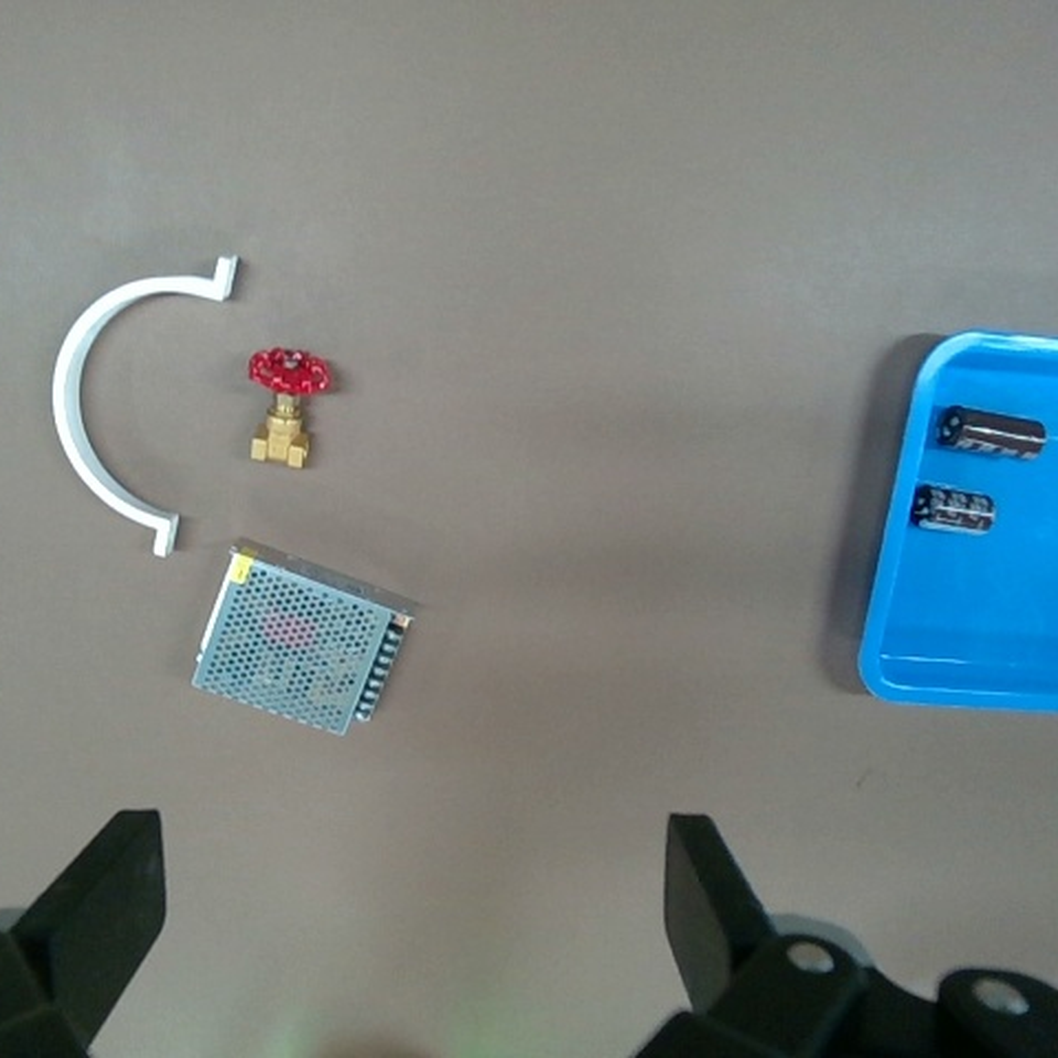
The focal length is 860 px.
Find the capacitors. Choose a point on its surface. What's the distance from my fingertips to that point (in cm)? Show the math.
Where the fingertips would meet: at (414, 861), depth ~ 16.4 cm
Capacitors: at (953, 510), depth ~ 58.6 cm
Ahead = object depth - fingertip depth = 58.6 - 16.4 = 42.2 cm
Right of the fingertips ~ 34.6 cm
Down from the fingertips ~ -8.2 cm
Distance = sqrt(ahead**2 + right**2 + down**2) = sqrt(42.2**2 + 34.6**2 + (-8.2)**2) = 55.2 cm
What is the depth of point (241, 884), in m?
0.657
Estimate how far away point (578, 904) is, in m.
0.677
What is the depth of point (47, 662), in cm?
60.6
